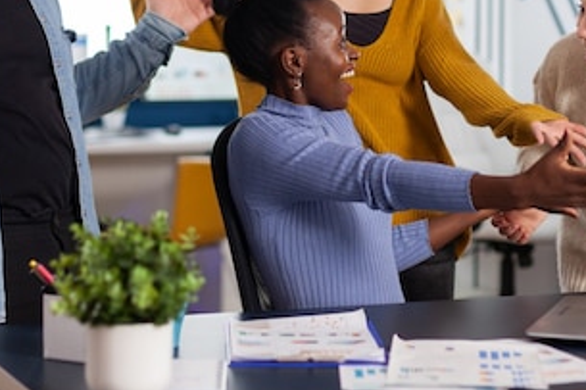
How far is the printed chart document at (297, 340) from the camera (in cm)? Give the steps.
Endpoints: (228, 339), (376, 336)
Physical size ≈ 20.7 cm
Apparent size = √((376 - 228)² + (339 - 336)²) = 148 px
Focal length ≈ 1590 px
Depth = focal length · physical size / apparent size = 1590 · 20.7 / 148 = 222.4 cm
